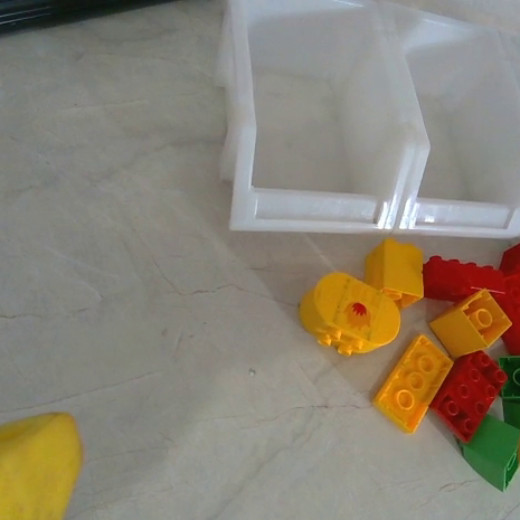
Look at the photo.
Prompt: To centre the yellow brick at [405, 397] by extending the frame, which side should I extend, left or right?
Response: right

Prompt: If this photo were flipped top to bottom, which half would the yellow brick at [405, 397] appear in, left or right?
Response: right

